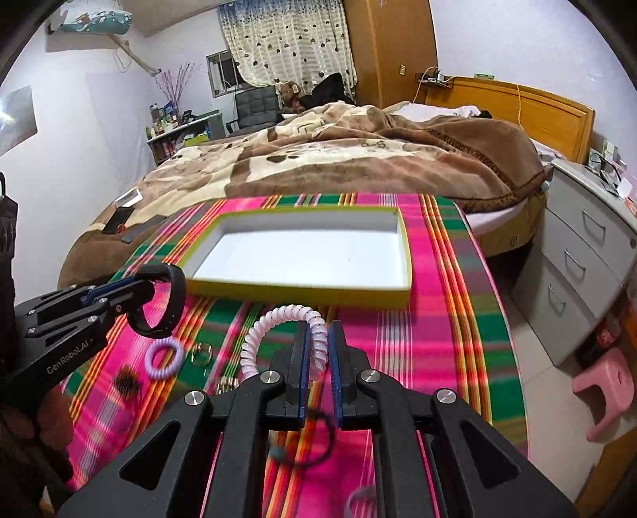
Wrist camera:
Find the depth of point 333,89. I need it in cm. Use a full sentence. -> Along the camera's viewing axis, point 333,89 is 202.9 cm out.
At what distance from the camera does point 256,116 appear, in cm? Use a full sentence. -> Point 256,116 is at a depth of 211.0 cm.
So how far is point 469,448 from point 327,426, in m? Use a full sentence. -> Point 469,448 and point 327,426 sit about 0.143 m from each other.
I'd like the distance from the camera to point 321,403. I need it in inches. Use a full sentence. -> The distance from the camera to point 321,403 is 6.8 in.
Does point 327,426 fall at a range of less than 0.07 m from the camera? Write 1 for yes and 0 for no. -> 0
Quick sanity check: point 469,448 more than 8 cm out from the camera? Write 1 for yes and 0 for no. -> 0
